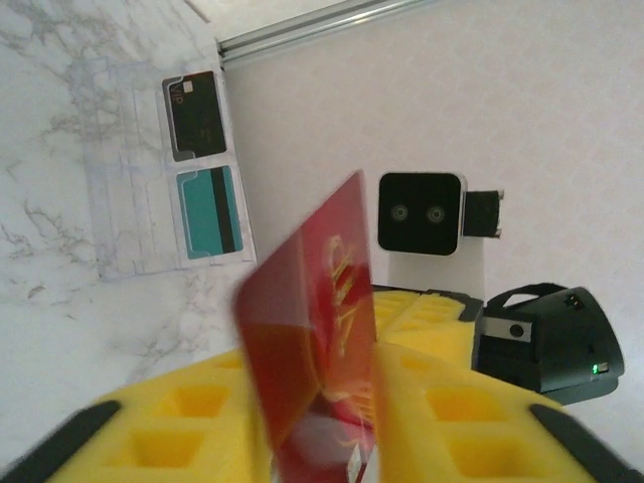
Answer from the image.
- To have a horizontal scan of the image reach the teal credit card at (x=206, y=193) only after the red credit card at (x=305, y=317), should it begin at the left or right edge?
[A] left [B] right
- B
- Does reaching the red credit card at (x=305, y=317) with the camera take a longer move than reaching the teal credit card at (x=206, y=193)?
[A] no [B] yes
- A
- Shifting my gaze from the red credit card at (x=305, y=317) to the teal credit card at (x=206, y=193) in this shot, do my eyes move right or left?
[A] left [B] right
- A
